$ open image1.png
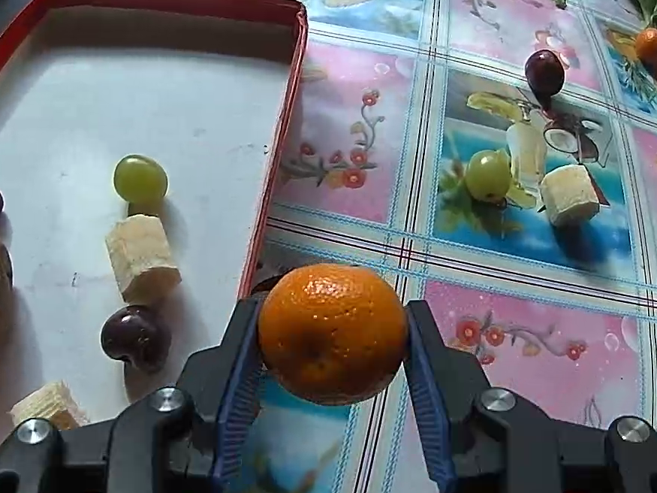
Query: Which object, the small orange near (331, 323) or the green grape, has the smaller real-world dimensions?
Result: The green grape
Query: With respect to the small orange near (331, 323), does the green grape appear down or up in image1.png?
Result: Up
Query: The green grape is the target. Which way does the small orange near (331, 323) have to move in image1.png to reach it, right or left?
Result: Left
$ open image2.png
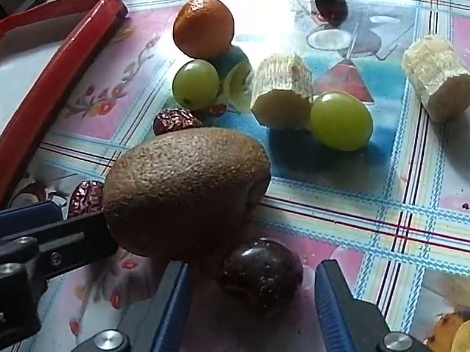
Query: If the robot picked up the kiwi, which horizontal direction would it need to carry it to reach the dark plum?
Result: Right
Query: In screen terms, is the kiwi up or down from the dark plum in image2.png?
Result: Up
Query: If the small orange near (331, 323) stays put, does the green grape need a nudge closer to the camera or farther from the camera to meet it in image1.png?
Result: Closer
